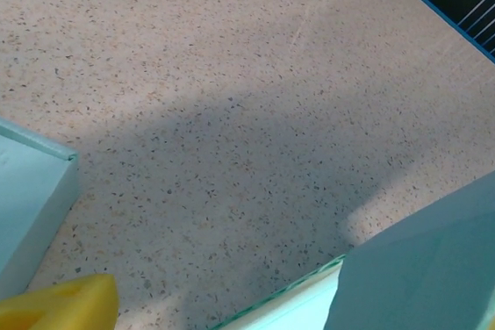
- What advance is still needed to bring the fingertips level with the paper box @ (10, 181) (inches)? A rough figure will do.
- 3 in
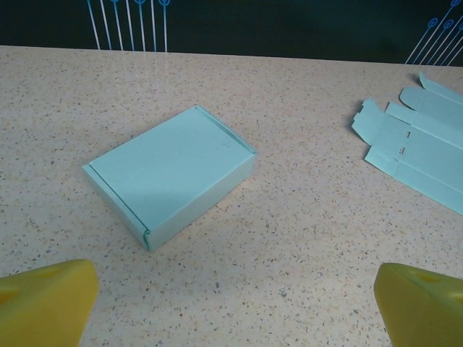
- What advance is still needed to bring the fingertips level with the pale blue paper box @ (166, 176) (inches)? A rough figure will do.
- 7 in
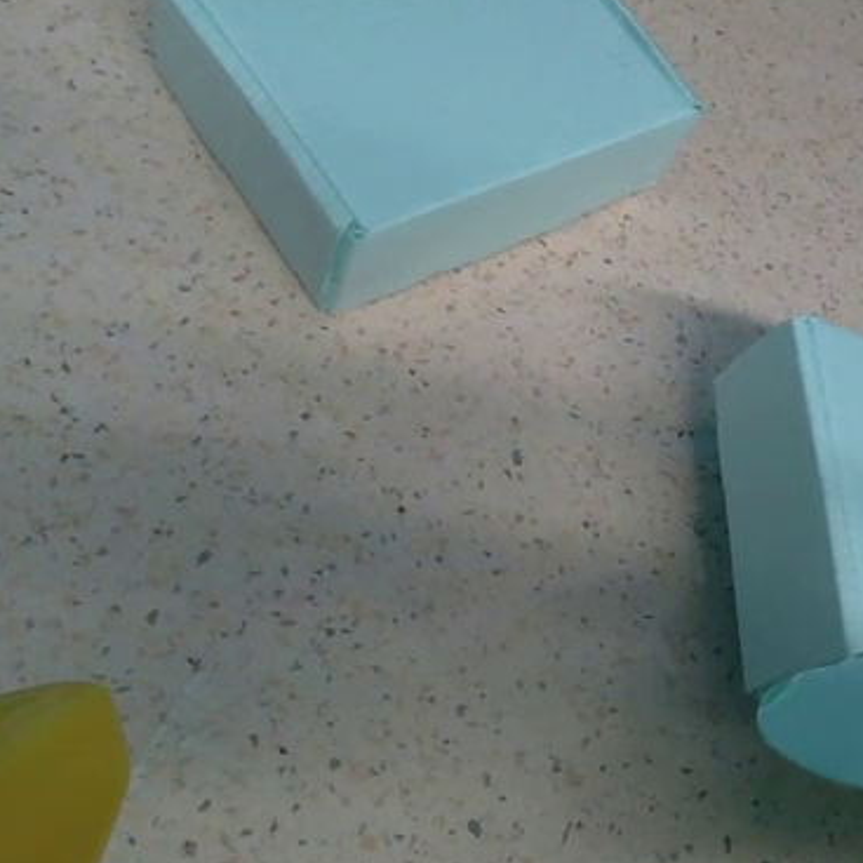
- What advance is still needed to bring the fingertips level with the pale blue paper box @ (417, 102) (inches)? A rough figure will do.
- 9 in
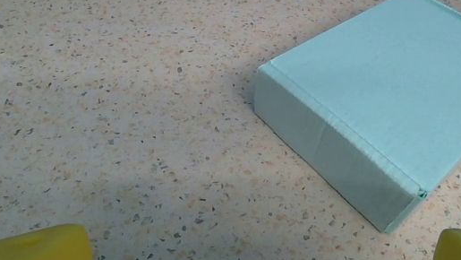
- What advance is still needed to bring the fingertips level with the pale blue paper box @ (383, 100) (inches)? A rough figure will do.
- 4 in
